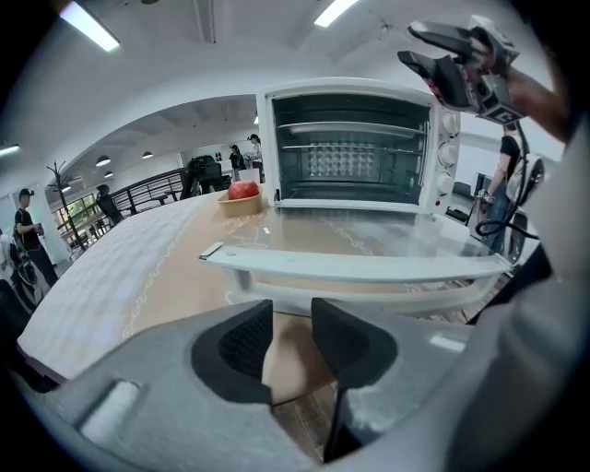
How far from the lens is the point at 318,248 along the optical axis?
200 mm

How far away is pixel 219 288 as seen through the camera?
0.151m

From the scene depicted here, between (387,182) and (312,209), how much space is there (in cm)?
30.3

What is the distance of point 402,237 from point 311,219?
0.173 meters

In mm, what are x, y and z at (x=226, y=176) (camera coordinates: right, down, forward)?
(-1513, -1261, 2791)

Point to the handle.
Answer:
(387, 300)

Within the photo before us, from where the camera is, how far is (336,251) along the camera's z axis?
0.191 m

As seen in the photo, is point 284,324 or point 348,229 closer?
point 284,324

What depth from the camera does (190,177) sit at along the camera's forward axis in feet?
5.561

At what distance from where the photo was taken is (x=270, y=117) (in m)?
0.222

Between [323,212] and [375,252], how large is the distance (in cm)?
15.4

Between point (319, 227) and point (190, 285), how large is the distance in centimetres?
22.4

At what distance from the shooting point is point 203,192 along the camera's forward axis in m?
2.156

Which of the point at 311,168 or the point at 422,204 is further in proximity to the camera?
the point at 311,168

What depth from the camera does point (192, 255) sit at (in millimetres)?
207

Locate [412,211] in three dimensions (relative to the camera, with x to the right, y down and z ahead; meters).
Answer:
(0.259, -0.048, 0.251)

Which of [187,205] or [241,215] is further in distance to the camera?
[187,205]

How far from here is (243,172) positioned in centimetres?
49.3
